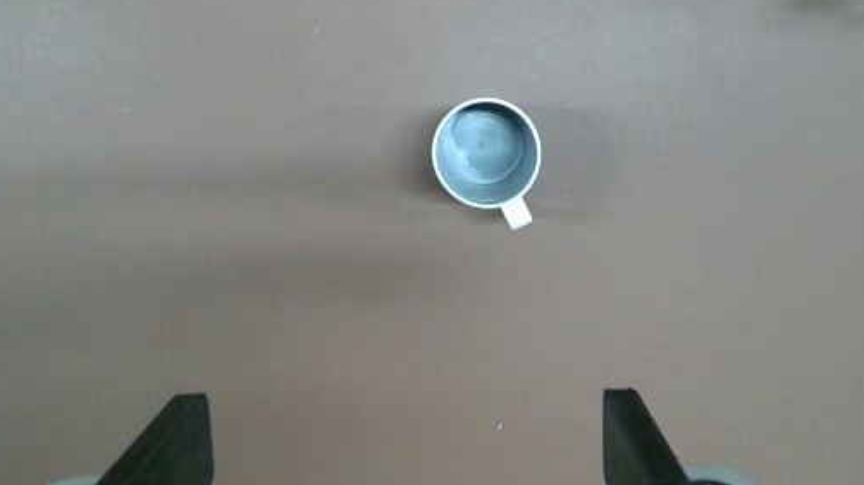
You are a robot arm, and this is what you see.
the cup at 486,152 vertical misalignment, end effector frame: 0.016 meters up
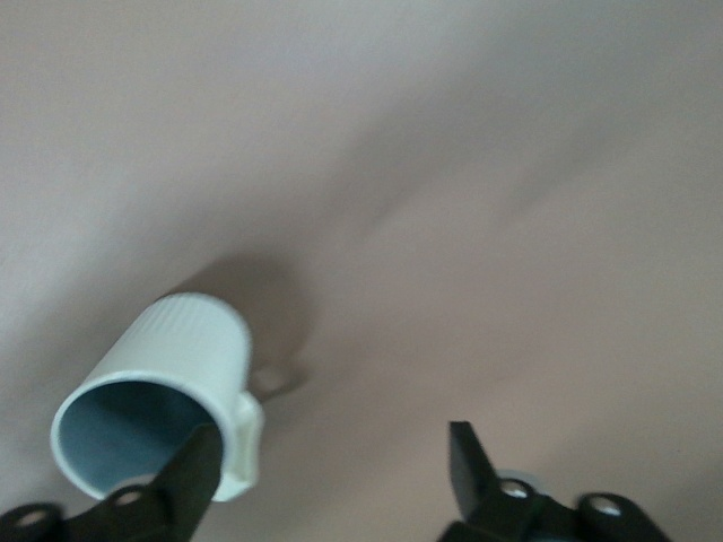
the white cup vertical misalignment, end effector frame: 0.010 meters up
